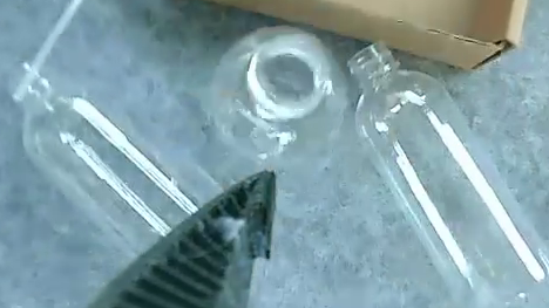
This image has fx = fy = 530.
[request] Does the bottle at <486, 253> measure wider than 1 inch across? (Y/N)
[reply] Y
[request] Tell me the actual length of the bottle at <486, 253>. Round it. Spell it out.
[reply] five inches
